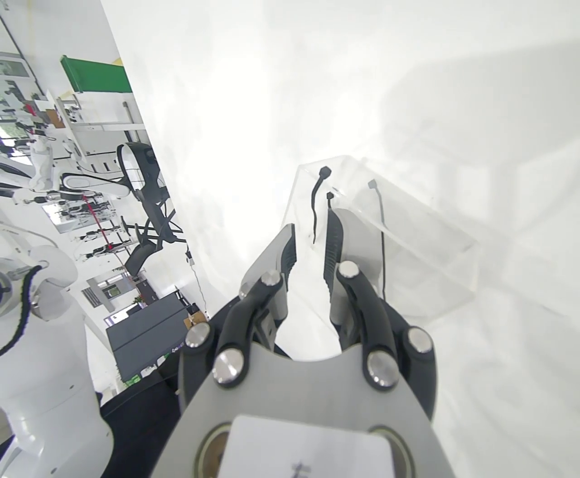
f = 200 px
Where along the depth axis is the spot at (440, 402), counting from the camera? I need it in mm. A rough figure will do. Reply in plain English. The spot at (440, 402) has a depth from the camera of 153 millimeters.
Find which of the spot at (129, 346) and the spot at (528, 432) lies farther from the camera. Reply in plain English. Comparing how far the spot at (129, 346) and the spot at (528, 432) are from the camera, the farther is the spot at (129, 346).
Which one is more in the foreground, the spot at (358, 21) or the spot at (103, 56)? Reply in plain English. Of the spot at (358, 21) and the spot at (103, 56), the one in front from the camera's view is the spot at (358, 21).
